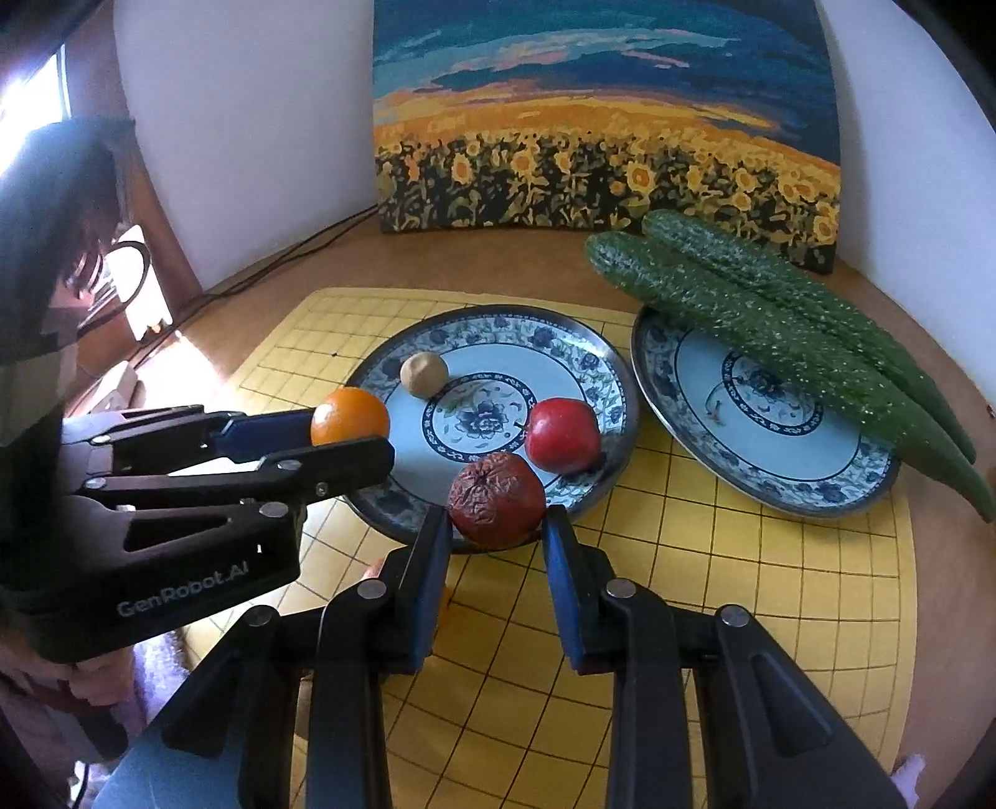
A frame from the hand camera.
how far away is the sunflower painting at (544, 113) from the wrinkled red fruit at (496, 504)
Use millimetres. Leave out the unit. 346
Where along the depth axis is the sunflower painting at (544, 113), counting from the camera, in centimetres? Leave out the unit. 26.7
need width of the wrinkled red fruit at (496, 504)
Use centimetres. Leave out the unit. 2.7
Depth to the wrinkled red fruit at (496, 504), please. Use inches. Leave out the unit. 4.0
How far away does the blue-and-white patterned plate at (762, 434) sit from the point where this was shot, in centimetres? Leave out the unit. 15.2
